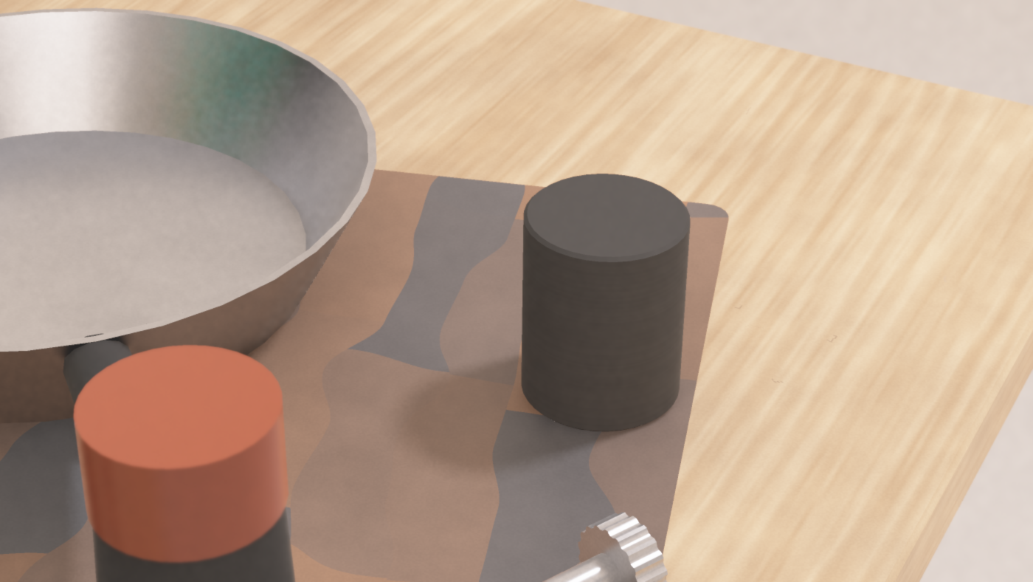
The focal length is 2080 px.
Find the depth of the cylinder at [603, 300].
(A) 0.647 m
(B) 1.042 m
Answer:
(A) 0.647 m
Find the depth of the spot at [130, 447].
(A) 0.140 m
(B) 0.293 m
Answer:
(B) 0.293 m
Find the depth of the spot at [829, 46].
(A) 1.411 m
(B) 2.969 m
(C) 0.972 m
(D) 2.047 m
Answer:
(B) 2.969 m
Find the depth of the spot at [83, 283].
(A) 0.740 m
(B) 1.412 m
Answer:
(A) 0.740 m
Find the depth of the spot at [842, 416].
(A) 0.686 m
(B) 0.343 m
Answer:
(A) 0.686 m
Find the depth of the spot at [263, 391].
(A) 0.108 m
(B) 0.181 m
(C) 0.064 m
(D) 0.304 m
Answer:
(D) 0.304 m
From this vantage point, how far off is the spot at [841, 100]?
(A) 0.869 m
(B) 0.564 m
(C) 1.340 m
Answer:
(A) 0.869 m
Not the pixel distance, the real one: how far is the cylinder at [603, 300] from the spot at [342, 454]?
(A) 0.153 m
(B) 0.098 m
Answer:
(B) 0.098 m
